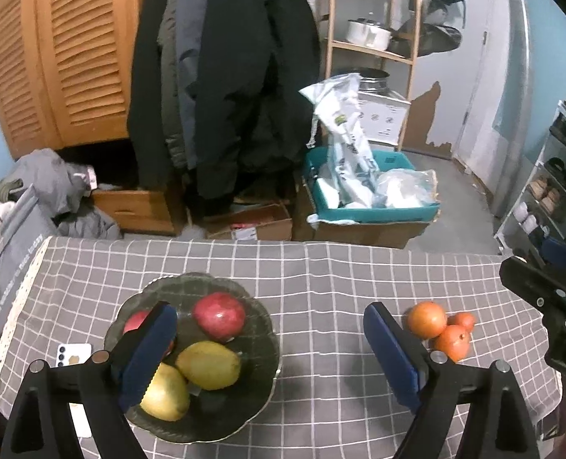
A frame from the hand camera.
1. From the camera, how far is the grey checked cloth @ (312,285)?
38.4 centimeters
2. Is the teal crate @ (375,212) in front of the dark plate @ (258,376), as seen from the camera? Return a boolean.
False
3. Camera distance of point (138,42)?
40.4 centimeters
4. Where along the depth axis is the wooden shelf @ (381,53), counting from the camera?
61.1 centimeters
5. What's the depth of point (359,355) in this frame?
31.6 centimeters
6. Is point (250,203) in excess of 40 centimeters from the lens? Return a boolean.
True
